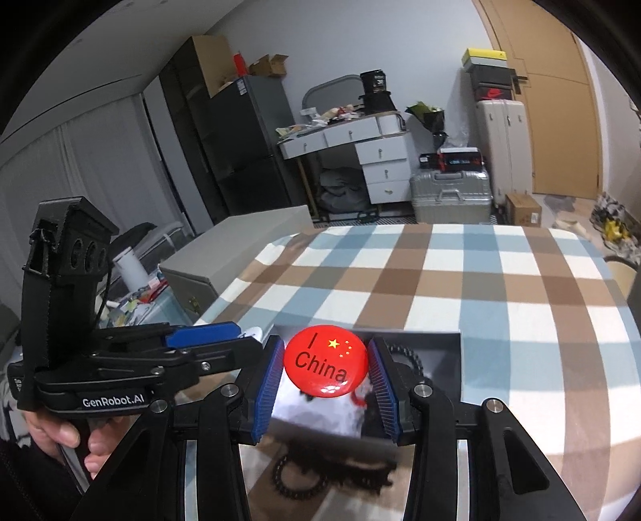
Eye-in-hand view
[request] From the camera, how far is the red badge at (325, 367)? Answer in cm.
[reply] 11.3 centimetres
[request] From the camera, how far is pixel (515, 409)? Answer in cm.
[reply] 14.6 centimetres
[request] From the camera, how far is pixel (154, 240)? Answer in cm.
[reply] 145.8 centimetres
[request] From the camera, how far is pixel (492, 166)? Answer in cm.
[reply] 110.7 centimetres
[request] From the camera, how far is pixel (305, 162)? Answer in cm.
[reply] 194.5 centimetres
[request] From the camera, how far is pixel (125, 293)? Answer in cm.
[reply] 102.7 centimetres
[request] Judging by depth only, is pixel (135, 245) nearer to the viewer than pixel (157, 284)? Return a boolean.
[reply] false
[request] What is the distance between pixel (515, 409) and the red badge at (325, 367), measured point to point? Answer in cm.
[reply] 18.3 centimetres
